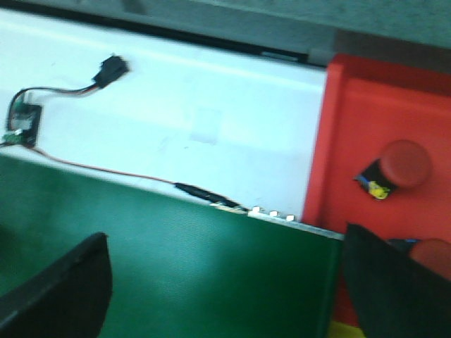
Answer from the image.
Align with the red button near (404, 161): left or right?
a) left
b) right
b

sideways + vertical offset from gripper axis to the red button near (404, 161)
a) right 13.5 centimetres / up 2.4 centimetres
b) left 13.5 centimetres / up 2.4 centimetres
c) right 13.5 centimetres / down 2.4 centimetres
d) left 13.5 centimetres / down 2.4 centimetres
c

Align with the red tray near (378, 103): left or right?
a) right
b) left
a

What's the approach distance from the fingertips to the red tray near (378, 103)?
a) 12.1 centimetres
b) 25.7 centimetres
b

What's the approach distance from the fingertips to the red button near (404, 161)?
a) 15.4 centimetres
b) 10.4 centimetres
a

